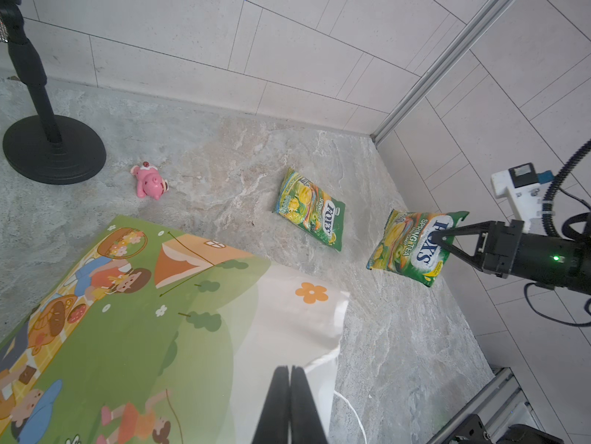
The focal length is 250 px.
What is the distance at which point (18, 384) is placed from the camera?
0.174m

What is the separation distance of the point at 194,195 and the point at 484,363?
2.498ft

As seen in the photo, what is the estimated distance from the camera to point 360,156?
30.79 inches

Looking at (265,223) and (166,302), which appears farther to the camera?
(265,223)

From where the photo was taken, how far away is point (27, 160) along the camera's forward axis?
33.3 cm

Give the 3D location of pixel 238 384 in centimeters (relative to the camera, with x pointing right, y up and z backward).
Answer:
(-3.7, -9.8, -15.3)

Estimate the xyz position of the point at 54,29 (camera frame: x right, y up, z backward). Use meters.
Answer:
(-0.377, 0.281, -0.390)

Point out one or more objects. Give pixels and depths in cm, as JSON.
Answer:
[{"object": "tiny pink toy", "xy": [150, 185], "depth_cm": 39.1}, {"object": "microphone stand", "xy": [53, 148], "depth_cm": 35.0}]

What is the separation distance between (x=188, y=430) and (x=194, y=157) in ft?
1.423

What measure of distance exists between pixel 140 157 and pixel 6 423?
36.3 centimetres

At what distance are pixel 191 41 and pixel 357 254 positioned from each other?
51.8 centimetres

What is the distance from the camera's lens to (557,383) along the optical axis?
566 mm

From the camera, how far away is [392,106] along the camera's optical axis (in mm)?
802

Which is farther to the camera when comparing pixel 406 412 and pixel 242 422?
pixel 406 412

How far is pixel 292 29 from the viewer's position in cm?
51.5

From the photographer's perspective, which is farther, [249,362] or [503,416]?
[503,416]

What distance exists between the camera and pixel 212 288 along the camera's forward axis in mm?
202

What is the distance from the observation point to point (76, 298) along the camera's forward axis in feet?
0.707
